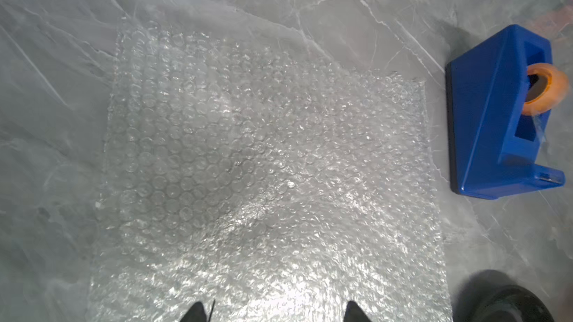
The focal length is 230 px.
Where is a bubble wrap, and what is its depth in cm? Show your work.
Position in the image: (268, 209)
Opposite edges: (97, 205), (435, 204)
Apparent size = √((435 - 97)² + (205 - 204)²) = 338 px
Physical size ≈ 29.9 cm
Depth = focal length × physical size / apparent size = 230 × 29.9 / 338 = 20.3 cm
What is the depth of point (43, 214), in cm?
14.8
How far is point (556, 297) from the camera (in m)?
0.288
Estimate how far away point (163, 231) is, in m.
0.165
